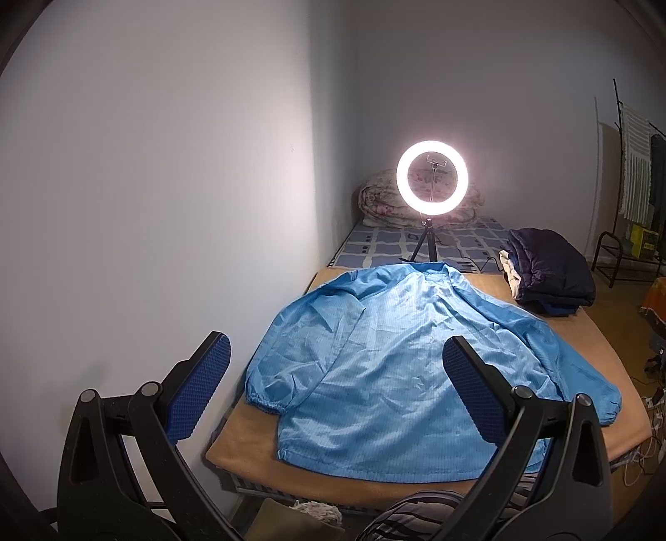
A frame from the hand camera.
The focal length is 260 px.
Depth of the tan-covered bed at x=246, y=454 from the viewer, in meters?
0.340 meters or so.
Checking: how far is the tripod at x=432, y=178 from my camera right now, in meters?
It's roughly 0.847 meters from the lens.
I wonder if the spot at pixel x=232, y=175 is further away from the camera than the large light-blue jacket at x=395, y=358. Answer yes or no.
No
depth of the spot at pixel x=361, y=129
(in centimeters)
About 155.5 centimeters from the camera.
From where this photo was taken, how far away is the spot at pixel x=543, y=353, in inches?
16.9 inches or so.
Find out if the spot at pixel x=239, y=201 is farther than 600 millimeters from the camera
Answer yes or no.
No
